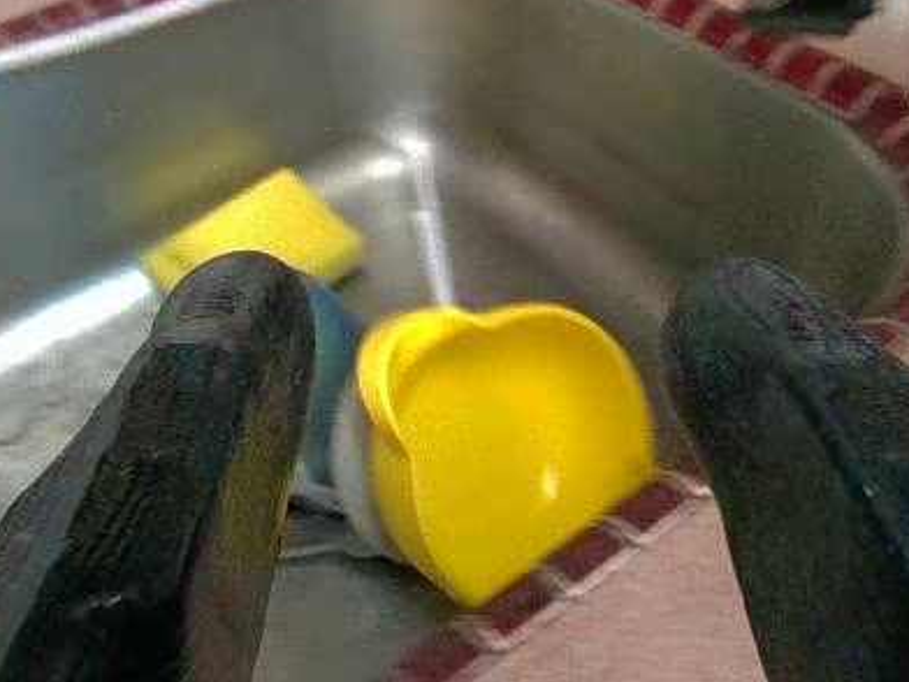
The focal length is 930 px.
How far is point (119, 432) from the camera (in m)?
0.069
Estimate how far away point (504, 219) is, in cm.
50.1
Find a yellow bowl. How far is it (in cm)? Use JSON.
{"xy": [513, 430], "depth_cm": 34.0}
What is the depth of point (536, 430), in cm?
34.2
